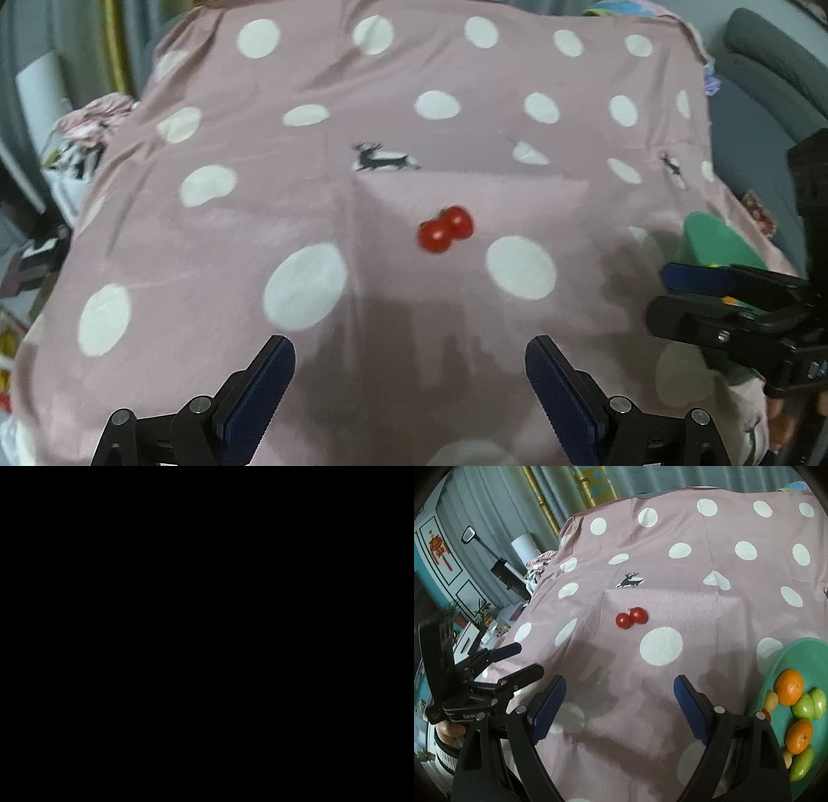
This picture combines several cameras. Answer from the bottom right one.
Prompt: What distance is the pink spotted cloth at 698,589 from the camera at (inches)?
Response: Its depth is about 9.9 in.

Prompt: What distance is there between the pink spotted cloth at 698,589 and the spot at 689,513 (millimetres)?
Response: Around 314 mm.

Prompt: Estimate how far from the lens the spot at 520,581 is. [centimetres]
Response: 114.5 cm, roughly.

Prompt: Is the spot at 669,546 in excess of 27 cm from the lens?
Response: Yep

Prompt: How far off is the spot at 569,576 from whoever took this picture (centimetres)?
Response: It's 50.1 cm away.

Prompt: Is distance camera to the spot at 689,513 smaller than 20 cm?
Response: Nope

